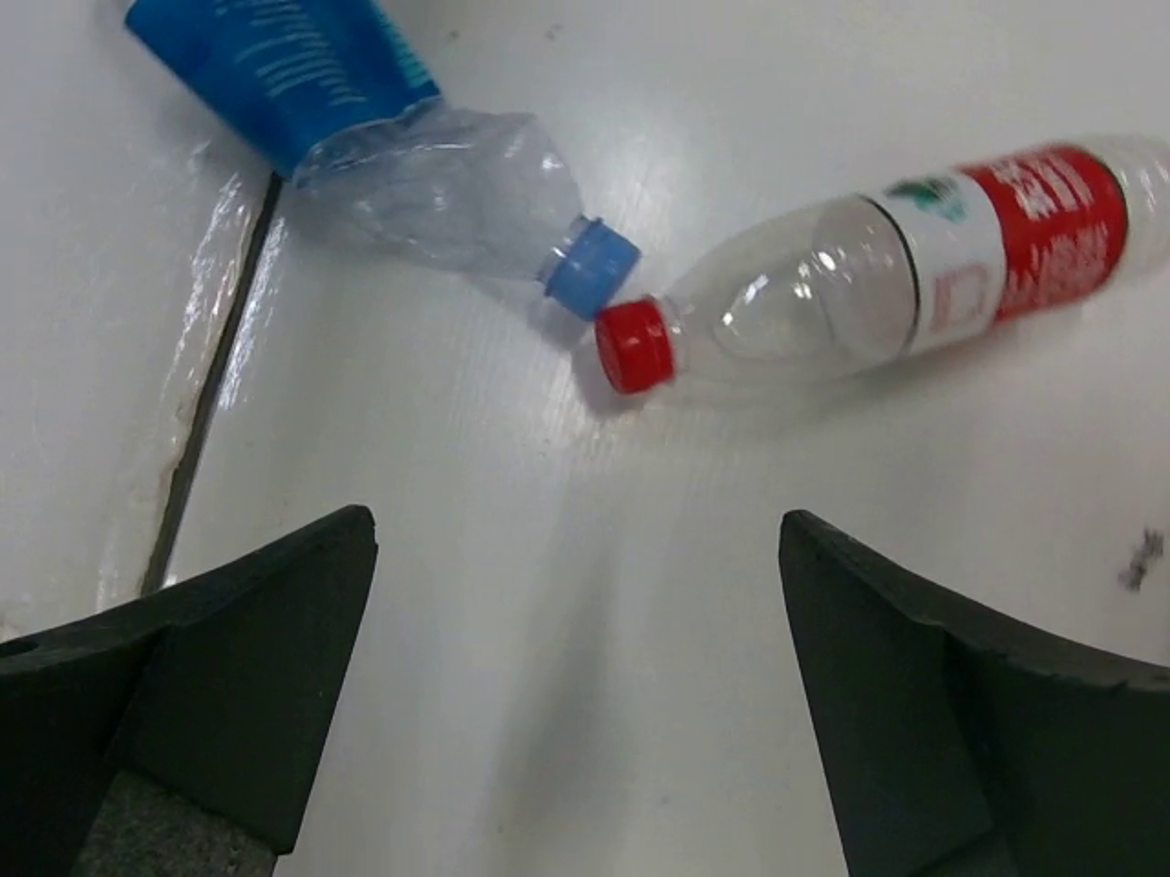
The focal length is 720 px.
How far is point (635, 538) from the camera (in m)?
0.276
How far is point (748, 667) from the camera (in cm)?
27.8
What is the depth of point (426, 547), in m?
0.263
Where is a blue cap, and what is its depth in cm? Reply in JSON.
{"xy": [598, 260], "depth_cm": 24.2}
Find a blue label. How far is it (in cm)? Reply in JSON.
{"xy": [295, 72], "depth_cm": 22.2}
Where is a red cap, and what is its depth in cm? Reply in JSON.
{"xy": [631, 329], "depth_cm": 23.8}
